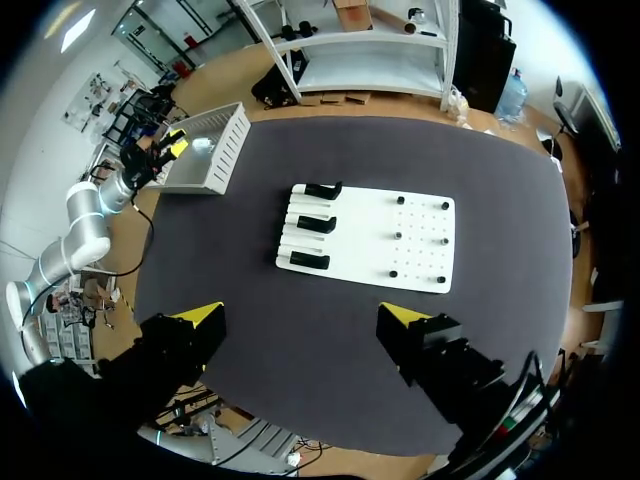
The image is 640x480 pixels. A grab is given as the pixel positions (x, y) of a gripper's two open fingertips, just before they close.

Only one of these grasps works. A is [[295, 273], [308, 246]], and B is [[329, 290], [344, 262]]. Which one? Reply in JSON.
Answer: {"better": "A", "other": "slips"}

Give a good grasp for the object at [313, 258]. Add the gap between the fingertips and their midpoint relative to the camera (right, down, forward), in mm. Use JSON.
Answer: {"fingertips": [[310, 274], [315, 249]], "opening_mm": 42, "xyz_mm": [8, 46, 340]}

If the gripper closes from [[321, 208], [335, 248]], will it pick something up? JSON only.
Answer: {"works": true}

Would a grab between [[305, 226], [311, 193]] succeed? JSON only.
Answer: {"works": false, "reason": "finger_hits_object"}

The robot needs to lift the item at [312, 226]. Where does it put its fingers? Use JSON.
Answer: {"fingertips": [[317, 239], [321, 215]]}

